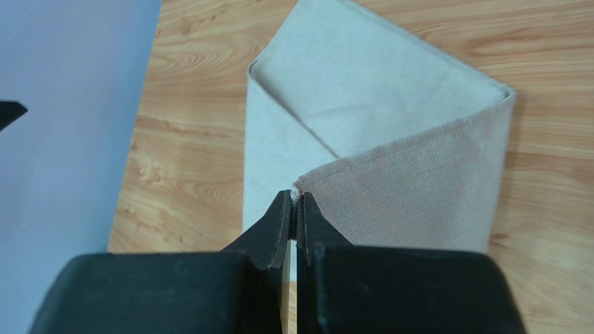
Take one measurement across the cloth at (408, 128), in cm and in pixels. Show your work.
Physical size ≈ 28.3 cm
Opposite edges: (246, 108), (506, 141)
Size in pixels = sqrt((506 - 246)^2 + (141 - 108)^2) = 262 px
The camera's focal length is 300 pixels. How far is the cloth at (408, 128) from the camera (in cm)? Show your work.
Depth = focal length * physical size / size in pixels = 300 * 28.3 / 262 = 32.4 cm
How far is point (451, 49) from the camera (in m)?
0.27
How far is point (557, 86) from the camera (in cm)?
22.1
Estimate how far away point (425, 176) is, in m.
0.19
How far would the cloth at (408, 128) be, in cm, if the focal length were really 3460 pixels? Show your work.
Depth = focal length * physical size / size in pixels = 3460 * 28.3 / 262 = 373.7 cm
